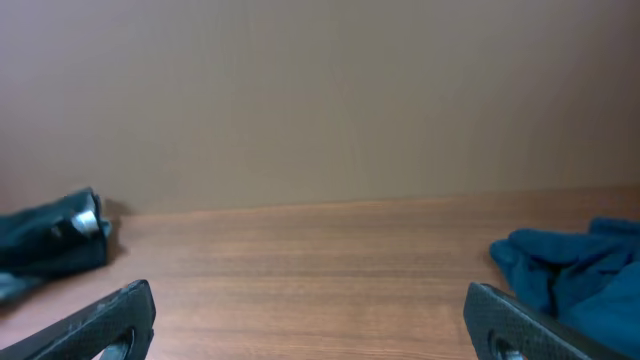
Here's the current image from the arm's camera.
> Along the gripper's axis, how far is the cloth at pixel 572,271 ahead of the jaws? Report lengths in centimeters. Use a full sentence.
The approach depth from the fingertips to the cloth at pixel 572,271 is about 17.6cm.
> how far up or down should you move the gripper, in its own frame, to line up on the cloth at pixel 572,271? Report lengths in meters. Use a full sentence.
The TCP, moving up or down in the tool frame to center on the cloth at pixel 572,271, needs to go 0.140m down.
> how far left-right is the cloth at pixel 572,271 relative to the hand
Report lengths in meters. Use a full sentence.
For the fingers to line up with the cloth at pixel 572,271, the hand should shift 0.247m right.
